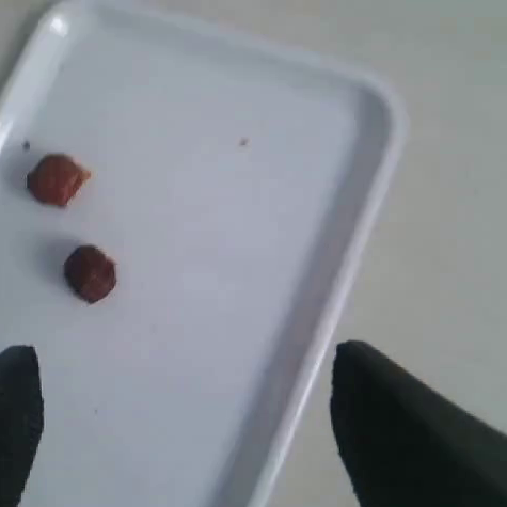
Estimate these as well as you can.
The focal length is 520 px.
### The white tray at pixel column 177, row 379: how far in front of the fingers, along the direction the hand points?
4.1 inches

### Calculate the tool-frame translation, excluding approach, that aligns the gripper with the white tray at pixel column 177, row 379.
left 0.1 inches; down 2.9 inches

